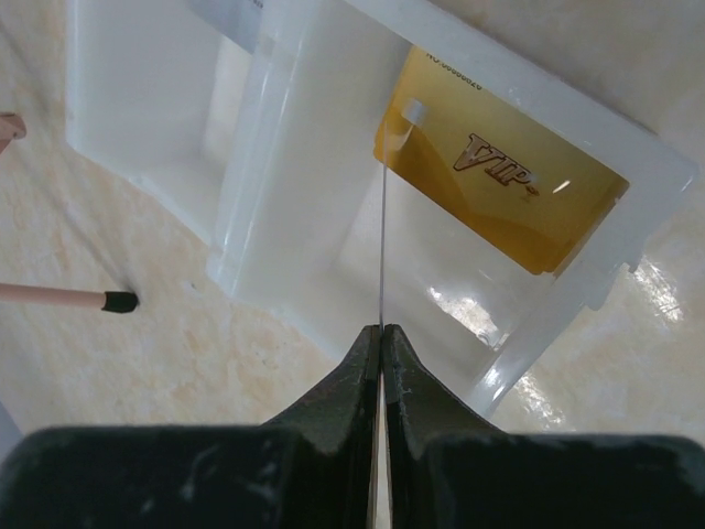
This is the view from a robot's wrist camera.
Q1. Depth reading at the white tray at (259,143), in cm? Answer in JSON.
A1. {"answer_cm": 17.2}

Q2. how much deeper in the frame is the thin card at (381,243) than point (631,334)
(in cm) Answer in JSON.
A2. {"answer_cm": 6.2}

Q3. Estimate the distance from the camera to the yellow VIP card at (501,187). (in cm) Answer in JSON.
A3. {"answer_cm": 17.2}

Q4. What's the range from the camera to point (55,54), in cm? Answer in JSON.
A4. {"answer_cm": 39.2}

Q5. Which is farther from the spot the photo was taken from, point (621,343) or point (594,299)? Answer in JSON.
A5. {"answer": "point (621,343)"}

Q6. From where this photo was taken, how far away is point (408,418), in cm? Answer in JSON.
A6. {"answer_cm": 7.7}

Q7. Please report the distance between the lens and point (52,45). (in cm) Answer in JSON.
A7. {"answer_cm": 38.9}

